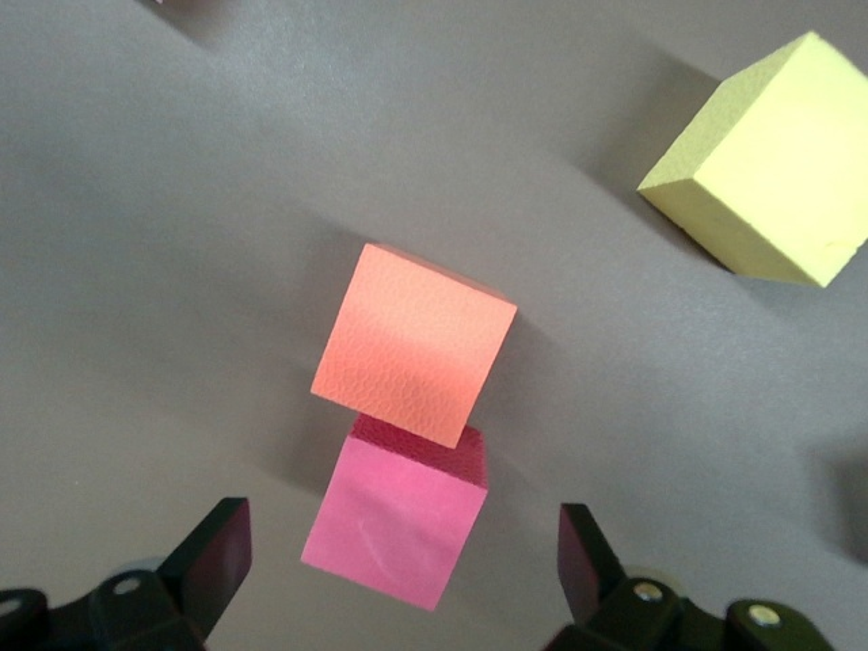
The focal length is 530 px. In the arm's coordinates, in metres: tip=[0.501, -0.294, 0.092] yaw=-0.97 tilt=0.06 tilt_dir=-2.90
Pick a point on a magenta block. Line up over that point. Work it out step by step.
Magenta block: pixel (404, 495)
Where the gripper would land: (414, 474)
Offset right in the image ≈ -0.003 m
Offset up in the image ≈ -0.009 m
Image right, in the arm's axes = (cos(yaw), sin(yaw)) = (cos(-0.97), sin(-0.97)) = (0.565, -0.825)
Image up, in the arm's axes = (-sin(yaw), cos(yaw)) = (0.825, 0.565)
Move = offset right × image right + offset up × image up = -0.003 × (0.565, -0.825) + (-0.009) × (0.825, 0.565) = (-0.009, -0.003) m
Target = tip + move = (0.501, -0.294) + (-0.009, -0.003) = (0.492, -0.297) m
Distance to move = √((-0.009)² + (-0.003)²) = 0.009 m
Lined up before the move (within 0.02 m)? 0.009 < 0.02, so yes
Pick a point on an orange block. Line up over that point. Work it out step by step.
Orange block: pixel (421, 331)
Where the gripper would land: (414, 474)
Offset right in the image ≈ 0.004 m
Offset up in the image ≈ 0.058 m
Image right, in the arm's axes = (cos(yaw), sin(yaw)) = (cos(-0.97), sin(-0.97)) = (0.565, -0.825)
Image up, in the arm's axes = (-sin(yaw), cos(yaw)) = (0.825, 0.565)
Move = offset right × image right + offset up × image up = 0.004 × (0.565, -0.825) + 0.058 × (0.825, 0.565) = (0.050, 0.029) m
Target = tip + move = (0.501, -0.294) + (0.050, 0.029) = (0.551, -0.265) m
Distance to move = √(0.050² + 0.029²) = 0.058 m
Lined up before the move (within 0.02 m)? 0.058 ≥ 0.02, so no
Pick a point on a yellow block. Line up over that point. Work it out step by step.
Yellow block: pixel (764, 176)
Where the gripper would land: (414, 474)
Offset right in the image ≈ 0.126 m
Offset up in the image ≈ 0.110 m
Image right, in the arm's axes = (cos(yaw), sin(yaw)) = (cos(-0.97), sin(-0.97)) = (0.565, -0.825)
Image up, in the arm's axes = (-sin(yaw), cos(yaw)) = (0.825, 0.565)
Move = offset right × image right + offset up × image up = 0.126 × (0.565, -0.825) + 0.110 × (0.825, 0.565) = (0.162, -0.042) m
Target = tip + move = (0.501, -0.294) + (0.162, -0.042) = (0.663, -0.336) m
Distance to move = √(0.162² + (-0.042)²) = 0.167 m
Lined up before the move (within 0.02 m)? 0.167 ≥ 0.02, so no
